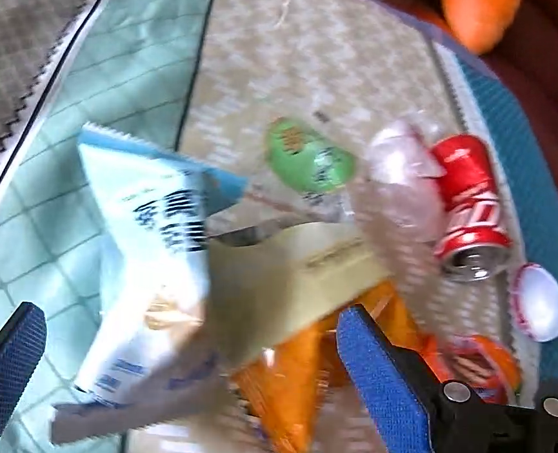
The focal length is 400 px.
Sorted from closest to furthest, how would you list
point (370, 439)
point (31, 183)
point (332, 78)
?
point (31, 183) → point (370, 439) → point (332, 78)

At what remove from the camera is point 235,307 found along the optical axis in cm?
14.8

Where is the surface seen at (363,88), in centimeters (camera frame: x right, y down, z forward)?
(7.7, -11.6, 32.4)

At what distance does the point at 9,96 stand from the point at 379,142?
21.5 cm

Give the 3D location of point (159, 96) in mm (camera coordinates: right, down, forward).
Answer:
(-68, -77, 217)

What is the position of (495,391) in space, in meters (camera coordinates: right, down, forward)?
(0.129, 0.093, 0.190)

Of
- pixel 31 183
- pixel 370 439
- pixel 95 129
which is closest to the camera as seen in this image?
pixel 95 129

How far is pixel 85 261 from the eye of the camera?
160 millimetres

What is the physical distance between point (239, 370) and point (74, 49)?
212 mm

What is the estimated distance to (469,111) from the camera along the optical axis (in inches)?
16.64

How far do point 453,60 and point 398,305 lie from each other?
43.8 centimetres

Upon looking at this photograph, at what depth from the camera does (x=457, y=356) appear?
0.211 m

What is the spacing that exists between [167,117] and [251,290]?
0.119 meters

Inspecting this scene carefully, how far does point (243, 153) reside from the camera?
0.751 ft

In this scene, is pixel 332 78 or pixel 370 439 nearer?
pixel 370 439

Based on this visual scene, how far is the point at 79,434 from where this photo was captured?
99 millimetres

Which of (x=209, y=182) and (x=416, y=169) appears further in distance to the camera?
(x=416, y=169)

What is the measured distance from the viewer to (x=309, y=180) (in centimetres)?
19.9

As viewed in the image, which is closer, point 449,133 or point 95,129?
point 95,129

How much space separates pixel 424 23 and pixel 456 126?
21.7 cm

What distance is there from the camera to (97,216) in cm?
17.3

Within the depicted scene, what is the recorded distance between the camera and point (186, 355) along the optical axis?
0.382 ft

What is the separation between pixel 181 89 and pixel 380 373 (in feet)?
0.652
